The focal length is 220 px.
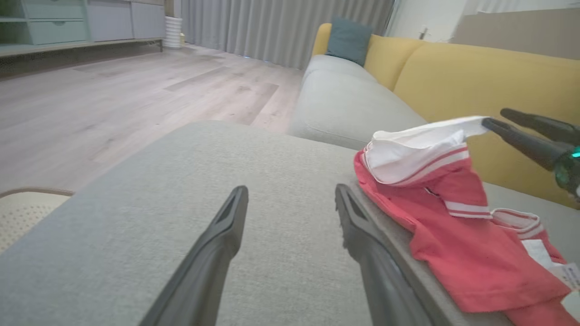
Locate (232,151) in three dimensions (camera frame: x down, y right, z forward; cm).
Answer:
(-3.7, -9.7, 37.0)

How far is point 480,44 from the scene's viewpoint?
1219 millimetres

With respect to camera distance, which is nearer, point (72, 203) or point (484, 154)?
point (72, 203)

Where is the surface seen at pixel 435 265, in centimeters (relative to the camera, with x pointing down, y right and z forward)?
(9.6, 15.1, 22.6)

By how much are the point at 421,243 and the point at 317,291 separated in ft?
0.418

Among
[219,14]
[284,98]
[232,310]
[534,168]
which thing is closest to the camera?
[232,310]

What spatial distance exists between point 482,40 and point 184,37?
3.518 metres

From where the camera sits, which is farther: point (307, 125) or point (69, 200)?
point (307, 125)

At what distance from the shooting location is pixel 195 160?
1.088ft

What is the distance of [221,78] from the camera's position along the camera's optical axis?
6.925ft

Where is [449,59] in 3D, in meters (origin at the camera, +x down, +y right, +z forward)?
(-0.511, 0.718, 0.968)

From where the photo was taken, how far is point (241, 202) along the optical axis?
0.310ft

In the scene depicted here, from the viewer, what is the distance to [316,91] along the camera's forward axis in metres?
0.938

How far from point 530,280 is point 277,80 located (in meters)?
2.606

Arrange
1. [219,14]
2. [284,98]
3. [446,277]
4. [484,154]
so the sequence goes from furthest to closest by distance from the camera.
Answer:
1. [219,14]
2. [284,98]
3. [484,154]
4. [446,277]

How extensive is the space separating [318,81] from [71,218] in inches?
44.46

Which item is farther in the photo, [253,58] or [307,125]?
[253,58]

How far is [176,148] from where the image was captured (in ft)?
1.167

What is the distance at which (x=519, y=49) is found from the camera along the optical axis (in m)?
0.963

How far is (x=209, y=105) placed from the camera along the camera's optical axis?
1.494m

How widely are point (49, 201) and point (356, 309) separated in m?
0.691

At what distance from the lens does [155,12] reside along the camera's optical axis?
2243 millimetres

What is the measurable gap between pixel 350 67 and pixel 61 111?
199.2 centimetres
